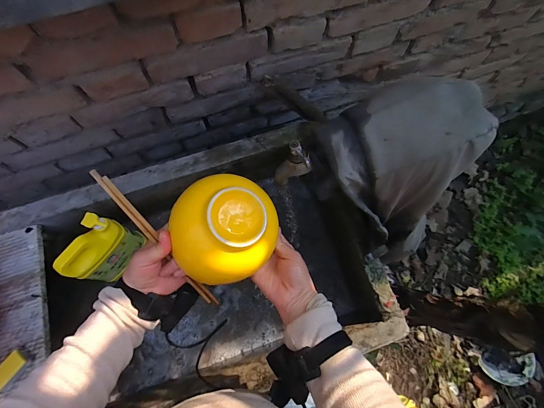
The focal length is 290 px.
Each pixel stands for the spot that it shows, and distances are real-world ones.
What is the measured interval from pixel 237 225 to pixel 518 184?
1.622 meters

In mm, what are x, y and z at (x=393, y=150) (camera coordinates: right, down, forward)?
(156, -68, 368)

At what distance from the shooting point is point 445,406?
1124 mm

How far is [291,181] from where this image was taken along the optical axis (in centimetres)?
88.7

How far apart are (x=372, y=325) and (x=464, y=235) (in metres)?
1.066

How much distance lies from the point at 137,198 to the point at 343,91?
614 millimetres

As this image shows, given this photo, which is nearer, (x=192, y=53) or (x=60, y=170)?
(x=192, y=53)

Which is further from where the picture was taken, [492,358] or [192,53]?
[492,358]

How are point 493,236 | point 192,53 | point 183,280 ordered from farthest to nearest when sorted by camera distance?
point 493,236 → point 192,53 → point 183,280

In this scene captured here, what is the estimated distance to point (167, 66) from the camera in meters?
0.545

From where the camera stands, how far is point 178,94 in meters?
0.620

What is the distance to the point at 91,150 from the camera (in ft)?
2.235

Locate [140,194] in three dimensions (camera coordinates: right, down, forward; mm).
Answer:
(-311, -22, 680)

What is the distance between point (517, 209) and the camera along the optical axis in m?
1.383

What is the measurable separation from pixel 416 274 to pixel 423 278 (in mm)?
37

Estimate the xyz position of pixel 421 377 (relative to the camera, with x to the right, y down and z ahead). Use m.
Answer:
(0.605, 0.705, 1.166)

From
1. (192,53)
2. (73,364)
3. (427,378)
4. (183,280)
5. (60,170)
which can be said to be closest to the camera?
(73,364)

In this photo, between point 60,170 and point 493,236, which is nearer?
point 60,170

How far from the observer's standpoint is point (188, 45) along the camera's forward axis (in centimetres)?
51.8

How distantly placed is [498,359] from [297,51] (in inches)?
56.42

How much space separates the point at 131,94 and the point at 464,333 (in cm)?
98.3

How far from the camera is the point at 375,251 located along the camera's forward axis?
0.606m

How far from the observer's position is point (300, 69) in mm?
667
